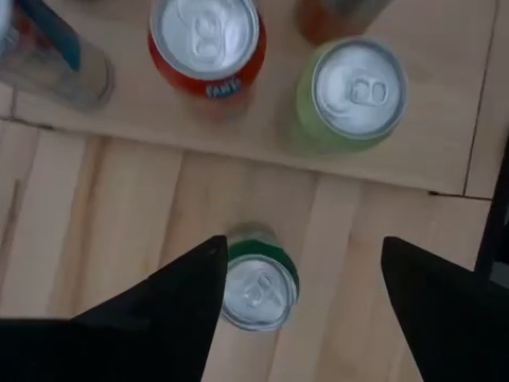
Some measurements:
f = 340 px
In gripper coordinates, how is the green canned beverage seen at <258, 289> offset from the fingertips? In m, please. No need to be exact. 0.02 metres to the left, 0.08 metres down, 0.09 metres forward
